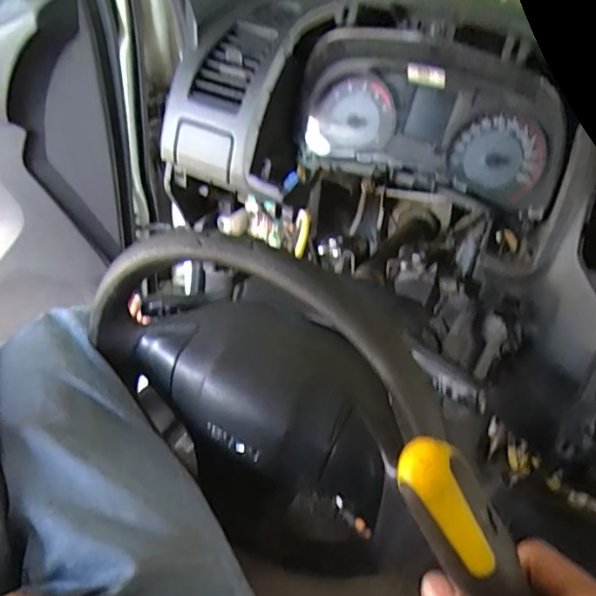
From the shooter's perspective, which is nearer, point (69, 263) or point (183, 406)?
point (183, 406)

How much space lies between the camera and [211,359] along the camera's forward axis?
1.681ft

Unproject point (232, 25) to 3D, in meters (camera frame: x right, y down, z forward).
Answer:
(-0.079, -0.328, 0.633)

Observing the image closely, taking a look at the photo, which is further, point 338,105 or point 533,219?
point 338,105

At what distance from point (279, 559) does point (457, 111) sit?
0.528 m

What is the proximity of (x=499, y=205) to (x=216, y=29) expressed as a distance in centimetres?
39.3

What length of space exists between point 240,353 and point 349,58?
1.157 feet

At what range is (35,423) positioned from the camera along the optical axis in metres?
0.470

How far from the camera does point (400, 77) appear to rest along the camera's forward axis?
589 millimetres

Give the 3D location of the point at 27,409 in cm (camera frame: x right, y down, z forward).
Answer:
(-24.4, 10.1, 47.4)

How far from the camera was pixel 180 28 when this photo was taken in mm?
755

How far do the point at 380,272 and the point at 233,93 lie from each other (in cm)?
30.3

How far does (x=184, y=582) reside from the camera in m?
0.410

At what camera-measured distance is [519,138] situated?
0.574 m

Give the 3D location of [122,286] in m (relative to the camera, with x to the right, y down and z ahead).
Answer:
(-0.161, -0.011, 0.482)

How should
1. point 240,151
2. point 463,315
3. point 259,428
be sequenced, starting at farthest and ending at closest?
point 463,315 > point 240,151 > point 259,428

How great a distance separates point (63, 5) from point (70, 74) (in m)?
0.152

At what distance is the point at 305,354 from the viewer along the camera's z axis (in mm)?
512

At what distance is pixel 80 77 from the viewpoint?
0.828 meters

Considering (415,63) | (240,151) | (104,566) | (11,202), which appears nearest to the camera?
(104,566)

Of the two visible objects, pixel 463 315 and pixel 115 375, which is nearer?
pixel 115 375

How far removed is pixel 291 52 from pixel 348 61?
0.219ft

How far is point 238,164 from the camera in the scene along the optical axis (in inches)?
25.20
